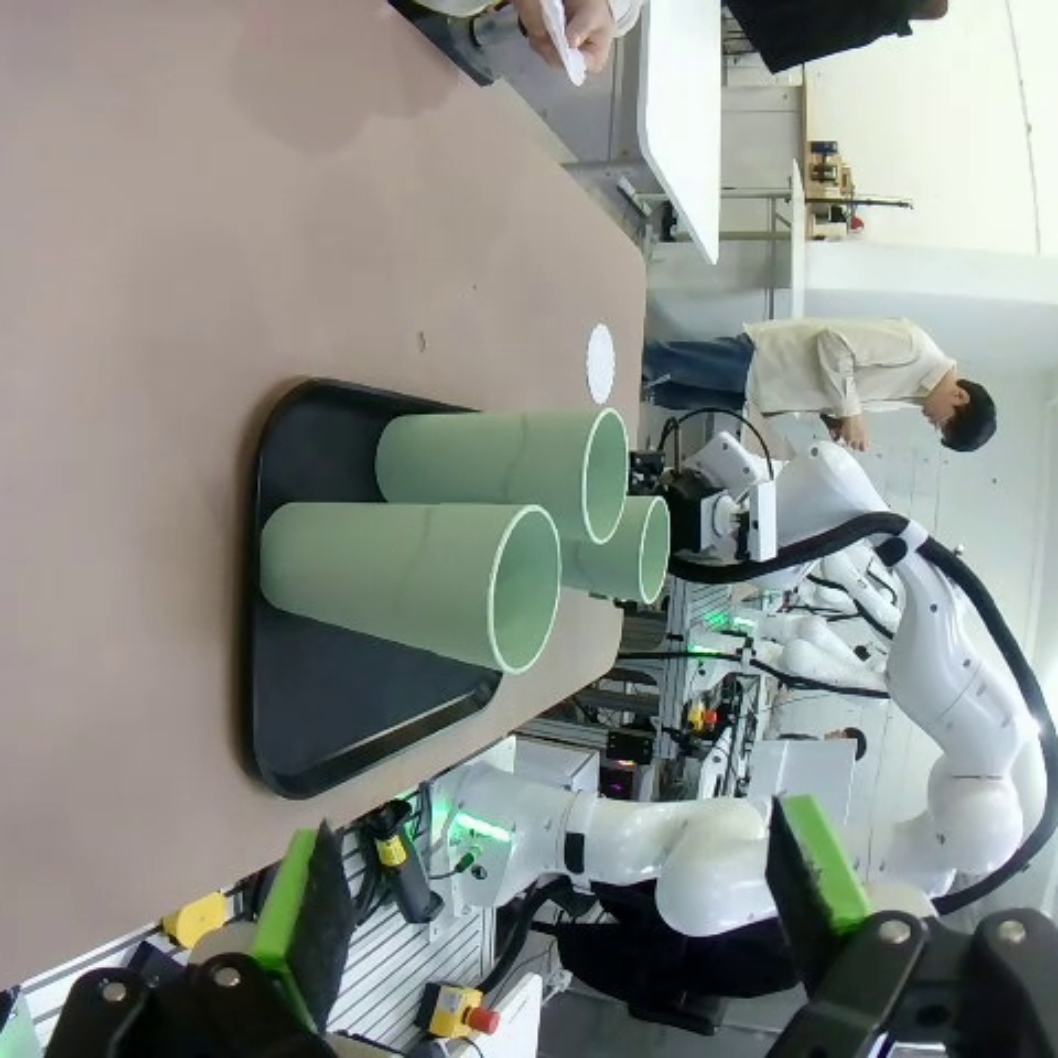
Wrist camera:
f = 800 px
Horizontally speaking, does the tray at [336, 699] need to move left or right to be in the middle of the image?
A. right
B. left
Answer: A. right
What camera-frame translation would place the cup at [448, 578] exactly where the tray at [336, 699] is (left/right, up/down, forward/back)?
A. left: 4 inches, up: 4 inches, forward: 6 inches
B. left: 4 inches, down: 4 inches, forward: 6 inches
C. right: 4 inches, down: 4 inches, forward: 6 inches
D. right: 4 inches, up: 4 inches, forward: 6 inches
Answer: B. left: 4 inches, down: 4 inches, forward: 6 inches
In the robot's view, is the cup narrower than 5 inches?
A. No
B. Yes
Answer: B. Yes
